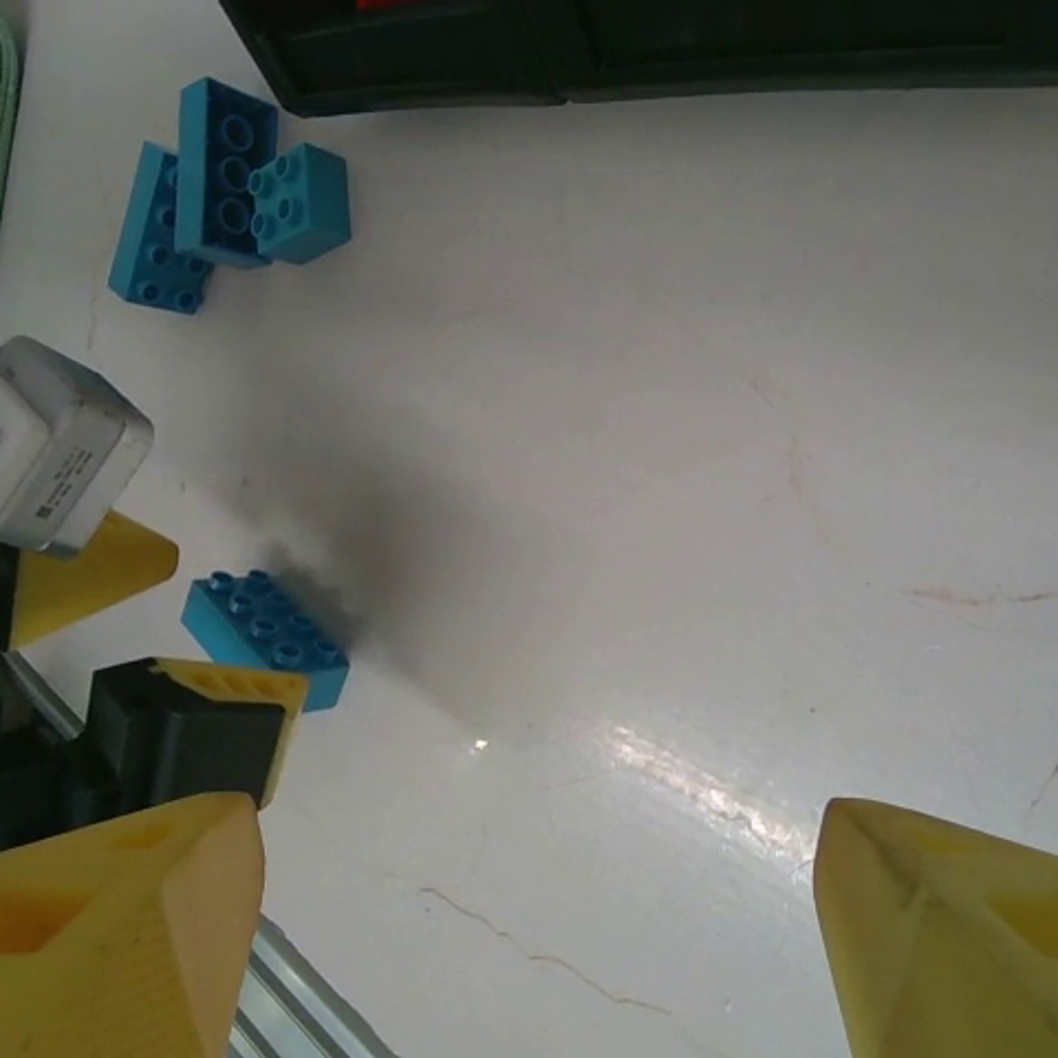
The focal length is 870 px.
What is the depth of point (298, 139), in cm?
33.8
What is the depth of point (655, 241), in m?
0.235
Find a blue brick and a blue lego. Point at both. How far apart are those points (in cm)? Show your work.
Blue brick: at (225, 126), depth ≈ 33.3 cm
Blue lego: at (245, 622), depth ≈ 31.7 cm
Gap in the image plane ≈ 19.1 cm
Depth gap = 33.3 − 31.7 = 1.6 cm
Distance = √(gap in the image plane² + depth gap²) = √(19.1² + 1.6²) = 19.2 cm
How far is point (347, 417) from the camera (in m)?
0.319
